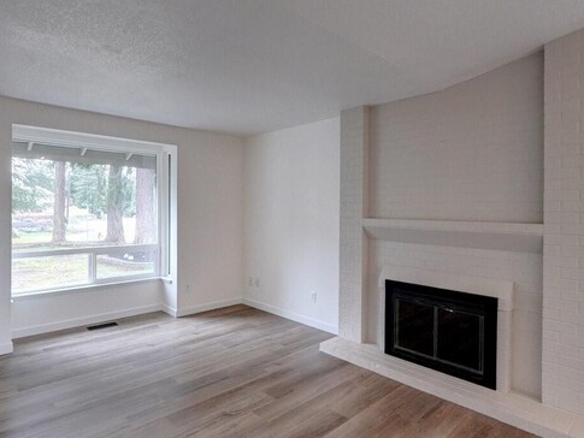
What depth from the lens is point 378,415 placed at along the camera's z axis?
259 cm

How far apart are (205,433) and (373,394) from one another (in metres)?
1.30

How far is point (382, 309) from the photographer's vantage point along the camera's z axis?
3567 millimetres

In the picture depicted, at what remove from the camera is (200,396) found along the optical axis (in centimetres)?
279

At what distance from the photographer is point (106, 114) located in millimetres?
4070

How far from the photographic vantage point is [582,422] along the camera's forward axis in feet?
7.76

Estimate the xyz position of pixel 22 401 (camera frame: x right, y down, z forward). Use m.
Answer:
(-1.97, 1.33, 2.64)

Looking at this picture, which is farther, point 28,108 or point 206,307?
point 206,307

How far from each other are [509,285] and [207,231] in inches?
141

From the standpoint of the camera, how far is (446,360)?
3.13 metres

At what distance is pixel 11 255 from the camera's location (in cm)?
359

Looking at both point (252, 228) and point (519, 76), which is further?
point (252, 228)

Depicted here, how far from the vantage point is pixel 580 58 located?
2.36 m

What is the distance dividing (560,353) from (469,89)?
2042 mm

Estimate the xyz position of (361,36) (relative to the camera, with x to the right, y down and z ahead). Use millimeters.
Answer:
(430, -1134, 2301)

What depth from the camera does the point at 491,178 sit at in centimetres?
294

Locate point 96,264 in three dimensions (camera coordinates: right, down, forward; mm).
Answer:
(-2411, 556, 4494)

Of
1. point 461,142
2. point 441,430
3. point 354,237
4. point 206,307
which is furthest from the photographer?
point 206,307

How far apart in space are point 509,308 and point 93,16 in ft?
10.9

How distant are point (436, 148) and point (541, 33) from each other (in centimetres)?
112

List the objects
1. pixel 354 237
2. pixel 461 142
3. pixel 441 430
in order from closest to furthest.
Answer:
pixel 441 430
pixel 461 142
pixel 354 237

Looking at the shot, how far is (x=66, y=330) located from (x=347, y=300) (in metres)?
3.18
